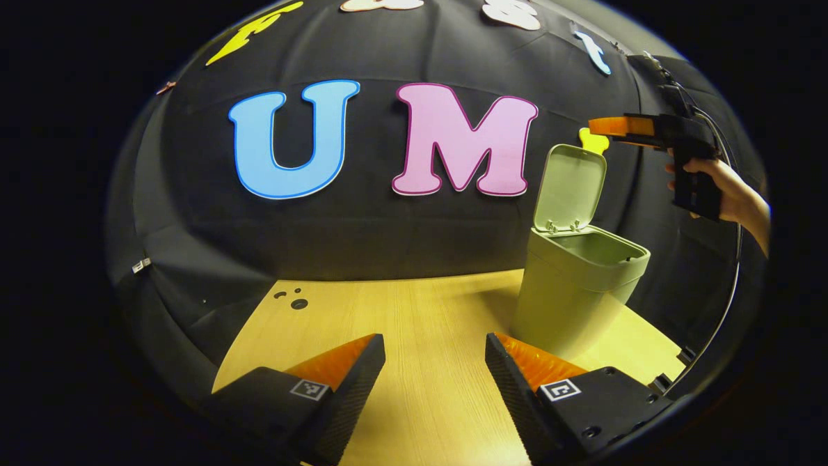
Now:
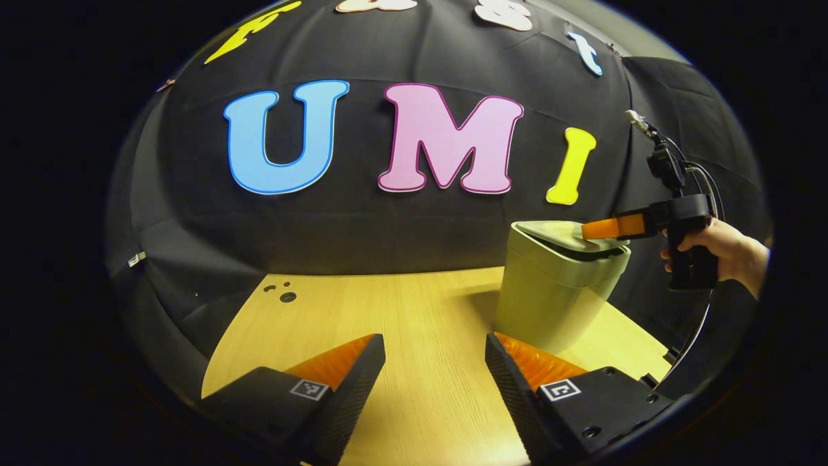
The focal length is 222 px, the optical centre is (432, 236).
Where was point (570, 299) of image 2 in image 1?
[588, 302]
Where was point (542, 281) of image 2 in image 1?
[563, 286]
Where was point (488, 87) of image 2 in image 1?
[501, 87]
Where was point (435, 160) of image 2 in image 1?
[451, 162]
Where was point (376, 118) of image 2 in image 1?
[389, 118]
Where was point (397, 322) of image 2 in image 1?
[412, 328]
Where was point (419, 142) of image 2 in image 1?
[434, 143]
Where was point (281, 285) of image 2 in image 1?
[292, 292]
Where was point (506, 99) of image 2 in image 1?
[521, 99]
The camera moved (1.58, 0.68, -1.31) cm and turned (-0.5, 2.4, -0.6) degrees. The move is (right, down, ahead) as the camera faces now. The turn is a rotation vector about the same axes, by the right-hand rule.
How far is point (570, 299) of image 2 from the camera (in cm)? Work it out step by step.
In image 1: (588, 302)
Lens distortion: too large to triangulate
Depth by eye ~ 28.7 cm
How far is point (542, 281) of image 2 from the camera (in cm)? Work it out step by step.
In image 1: (563, 286)
Lens distortion: too large to triangulate
Depth by eye ~ 32.2 cm
